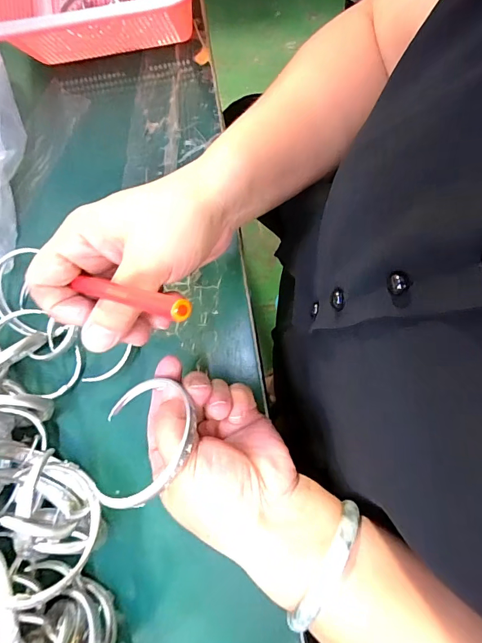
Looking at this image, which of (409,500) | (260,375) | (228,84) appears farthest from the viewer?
(228,84)

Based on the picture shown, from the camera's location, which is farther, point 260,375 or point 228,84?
point 228,84

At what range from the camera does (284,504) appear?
24.0cm

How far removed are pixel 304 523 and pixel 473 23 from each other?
0.885 feet

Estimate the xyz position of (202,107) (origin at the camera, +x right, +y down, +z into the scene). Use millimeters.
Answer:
(-33, -194, 332)

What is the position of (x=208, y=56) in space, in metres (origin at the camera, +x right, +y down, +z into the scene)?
(-0.030, -0.246, 0.332)

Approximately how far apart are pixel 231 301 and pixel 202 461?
4.93 inches

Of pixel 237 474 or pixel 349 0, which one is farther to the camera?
pixel 349 0

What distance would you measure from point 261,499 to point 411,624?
99mm

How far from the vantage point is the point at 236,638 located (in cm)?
30.4

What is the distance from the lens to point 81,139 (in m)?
0.349

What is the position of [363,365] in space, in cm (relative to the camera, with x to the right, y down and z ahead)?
(6.4, 2.0, 19.7)

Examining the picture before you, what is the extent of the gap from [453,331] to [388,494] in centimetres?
9.9

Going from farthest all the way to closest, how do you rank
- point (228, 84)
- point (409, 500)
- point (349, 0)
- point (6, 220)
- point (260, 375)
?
point (228, 84) > point (349, 0) > point (6, 220) > point (260, 375) > point (409, 500)

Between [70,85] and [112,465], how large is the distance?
321mm

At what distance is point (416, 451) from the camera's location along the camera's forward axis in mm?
183

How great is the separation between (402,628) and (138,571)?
0.179 metres

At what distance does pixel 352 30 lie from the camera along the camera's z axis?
0.249 m

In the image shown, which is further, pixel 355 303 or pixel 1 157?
pixel 1 157

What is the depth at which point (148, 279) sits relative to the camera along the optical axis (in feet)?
0.679

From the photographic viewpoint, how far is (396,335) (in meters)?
0.173

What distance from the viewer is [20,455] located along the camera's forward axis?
0.997 ft

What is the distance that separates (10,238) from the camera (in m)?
0.342
